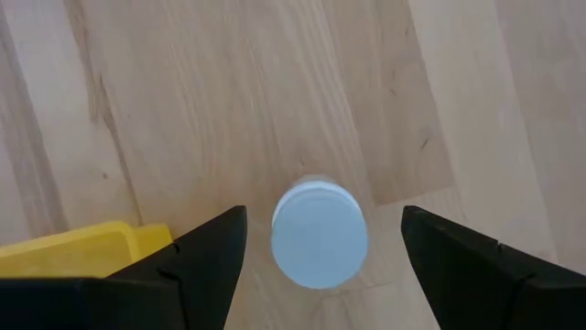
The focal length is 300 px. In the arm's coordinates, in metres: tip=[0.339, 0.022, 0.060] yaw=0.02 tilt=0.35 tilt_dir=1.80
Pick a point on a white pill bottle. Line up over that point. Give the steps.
White pill bottle: at (320, 233)
Spot straight below the gripper: (322, 213)
Gap right in the picture ≈ -0.001 m
Gap up in the picture ≈ -0.007 m
Picture right, in the arm's axes = (cos(yaw), sin(yaw)) = (cos(0.02), sin(0.02)) = (1.000, 0.020)
Picture up, in the arm's axes = (-sin(yaw), cos(yaw)) = (-0.020, 1.000)
Move = gap right · picture right + gap up · picture up = -0.001 · (1.000, 0.020) + (-0.007) · (-0.020, 1.000) = (-0.001, -0.007) m
New position = tip + move = (0.339, 0.022) + (-0.001, -0.007) = (0.338, 0.015) m
Distance to move = √((-0.001)² + (-0.007)²) = 0.007 m
Lined up already (within 0.02 m)? 0.007 < 0.02, so yes
